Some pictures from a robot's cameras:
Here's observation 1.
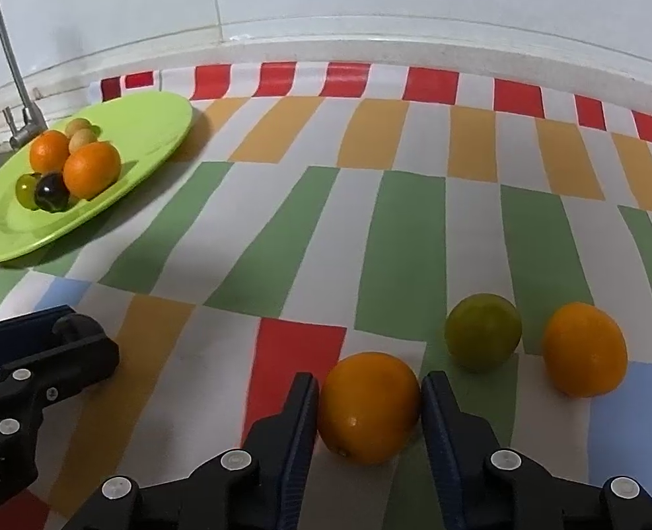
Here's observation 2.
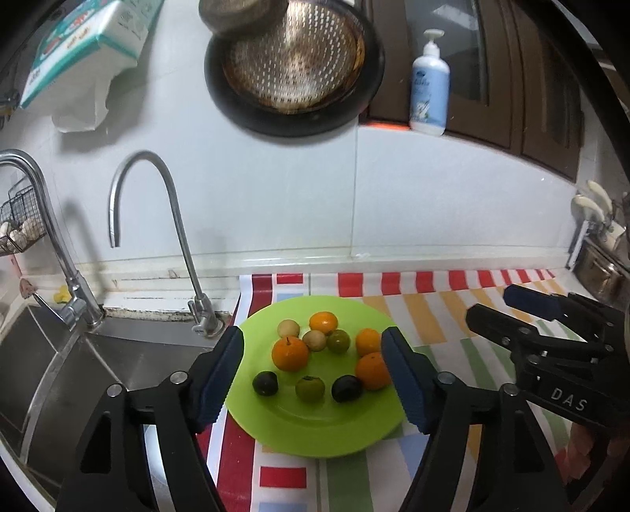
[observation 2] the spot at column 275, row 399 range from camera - 221 mm
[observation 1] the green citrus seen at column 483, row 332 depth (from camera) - 131 mm
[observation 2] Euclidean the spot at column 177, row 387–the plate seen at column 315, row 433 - 169 mm
